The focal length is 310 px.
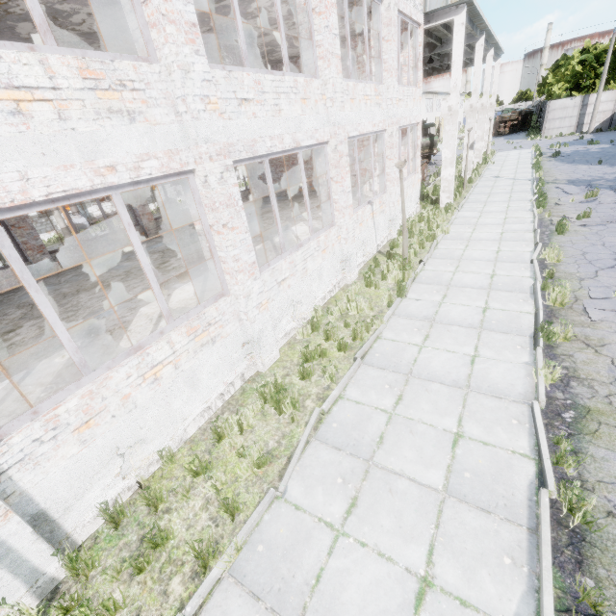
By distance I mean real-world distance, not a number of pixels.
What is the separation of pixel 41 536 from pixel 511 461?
5.99m

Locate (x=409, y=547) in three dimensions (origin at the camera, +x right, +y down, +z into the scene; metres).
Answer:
(1.17, 2.75, 3.54)

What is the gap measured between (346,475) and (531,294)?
667 centimetres

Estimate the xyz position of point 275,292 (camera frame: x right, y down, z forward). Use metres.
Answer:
(-0.73, -0.36, 6.94)

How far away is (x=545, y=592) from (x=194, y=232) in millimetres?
15250

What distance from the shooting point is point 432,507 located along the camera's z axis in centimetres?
386

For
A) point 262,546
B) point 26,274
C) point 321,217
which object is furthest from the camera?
point 321,217

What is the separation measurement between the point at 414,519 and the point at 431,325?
4366 mm

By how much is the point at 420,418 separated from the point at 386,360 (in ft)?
5.08

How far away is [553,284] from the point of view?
7691 mm

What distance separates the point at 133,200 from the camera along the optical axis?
1378 centimetres

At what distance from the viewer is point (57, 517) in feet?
12.6

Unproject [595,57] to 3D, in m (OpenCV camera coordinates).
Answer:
(30.29, -26.43, 32.47)

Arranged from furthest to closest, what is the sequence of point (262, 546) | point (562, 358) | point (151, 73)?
point (562, 358) > point (151, 73) > point (262, 546)

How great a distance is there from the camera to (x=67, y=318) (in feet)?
25.8

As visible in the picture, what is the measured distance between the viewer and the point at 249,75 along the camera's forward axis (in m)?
5.45

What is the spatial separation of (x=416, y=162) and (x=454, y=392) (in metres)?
13.4

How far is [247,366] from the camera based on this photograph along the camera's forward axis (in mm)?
6480

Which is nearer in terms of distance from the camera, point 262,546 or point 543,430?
point 262,546

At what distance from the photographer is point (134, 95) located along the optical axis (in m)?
3.91

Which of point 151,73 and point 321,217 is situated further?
point 321,217

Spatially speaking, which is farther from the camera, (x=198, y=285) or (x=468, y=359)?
(x=198, y=285)

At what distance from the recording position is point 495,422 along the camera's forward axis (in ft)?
15.6
